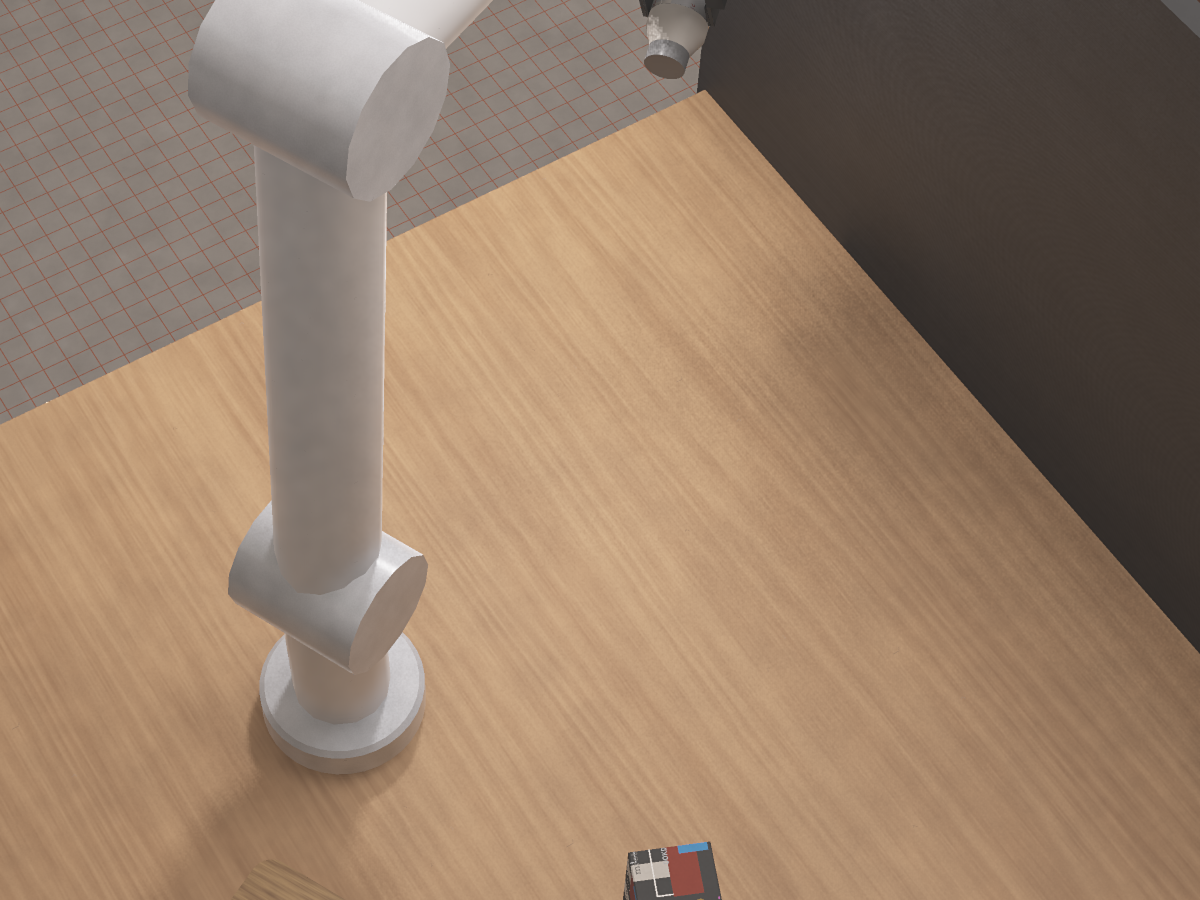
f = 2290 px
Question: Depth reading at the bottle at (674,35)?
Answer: 1.61 metres

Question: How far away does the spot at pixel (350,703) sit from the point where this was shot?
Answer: 1.65 metres

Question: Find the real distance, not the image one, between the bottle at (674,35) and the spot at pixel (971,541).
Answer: 0.48 metres

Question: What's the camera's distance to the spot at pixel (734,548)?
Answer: 1.80 metres

